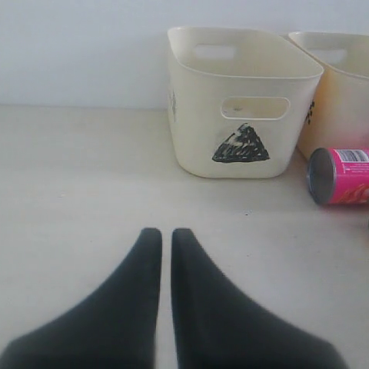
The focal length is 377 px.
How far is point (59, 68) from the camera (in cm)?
62.9
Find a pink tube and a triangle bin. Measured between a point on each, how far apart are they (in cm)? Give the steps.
Pink tube: pixel (364, 175), depth ≈ 42.5 cm
Triangle bin: pixel (243, 108), depth ≈ 57.0 cm
Difference in the image plane ≈ 14.5 cm
Depth difference = 57.0 - 42.5 = 14.5 cm
Straight-line distance = √(difference in the image plane² + depth difference²) = √(14.5² + 14.5²) = 20.5 cm
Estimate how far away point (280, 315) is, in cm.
32.4
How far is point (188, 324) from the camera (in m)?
0.07
